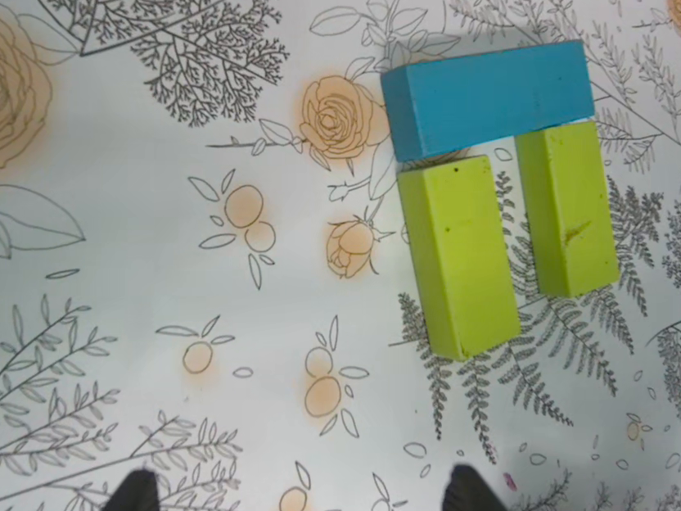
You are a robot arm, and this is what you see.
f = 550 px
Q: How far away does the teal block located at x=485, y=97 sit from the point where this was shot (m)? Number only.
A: 0.192
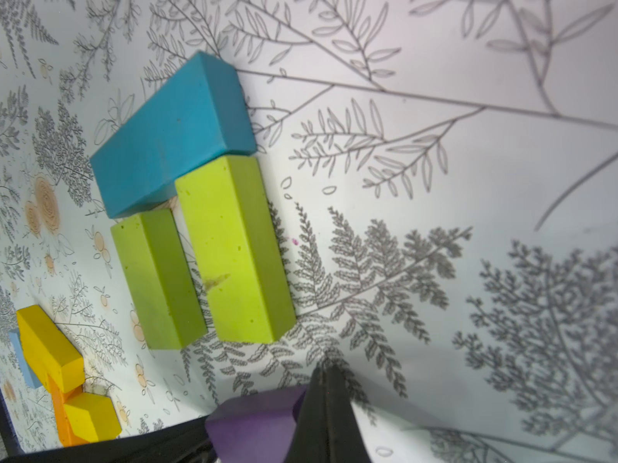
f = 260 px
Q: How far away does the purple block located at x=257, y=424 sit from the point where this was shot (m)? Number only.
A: 0.099
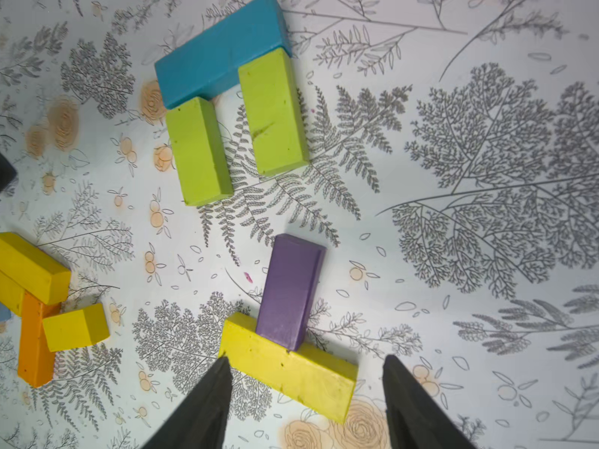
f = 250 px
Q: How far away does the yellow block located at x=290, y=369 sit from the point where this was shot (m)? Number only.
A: 0.154
